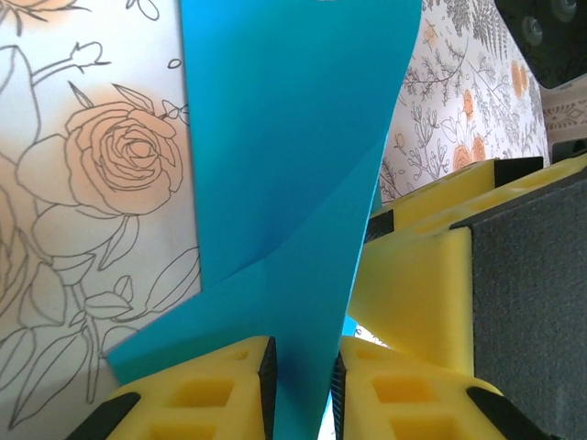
How far apart, point to point, are the paper at (284,137) and the spot at (516,76)?
0.391 m
what is distance of the paper at (284,137) to the camera
0.099 m
I'd like the distance from the camera to the spot at (470,96).
0.264 m
quick q: the spot at (267,362) under 0.032 m from the cam?
no
What's the range from the camera to the spot at (36,241)?
0.068 m
closest to cam between the spot at (516,76) and the spot at (323,394)?
the spot at (323,394)
